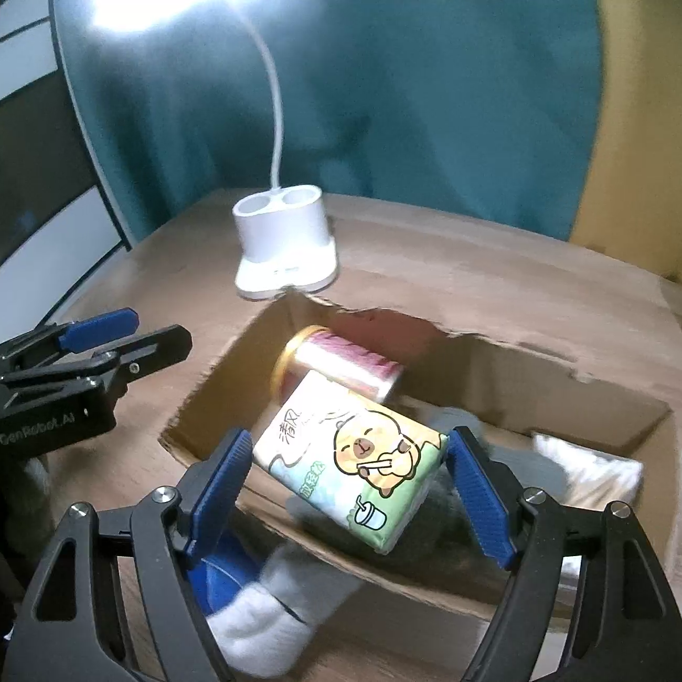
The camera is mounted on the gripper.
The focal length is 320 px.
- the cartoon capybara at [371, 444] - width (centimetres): 2.3
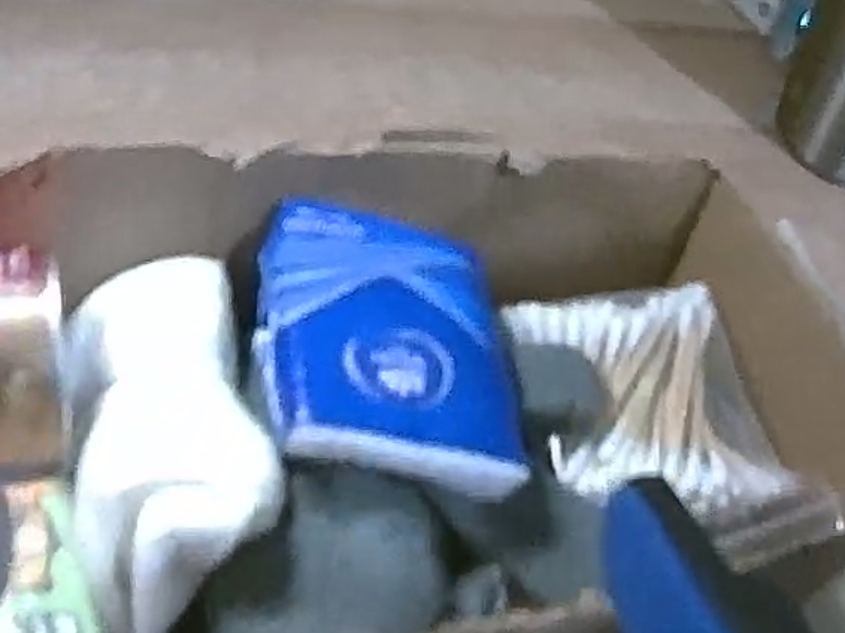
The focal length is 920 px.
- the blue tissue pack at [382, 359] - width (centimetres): 5.9
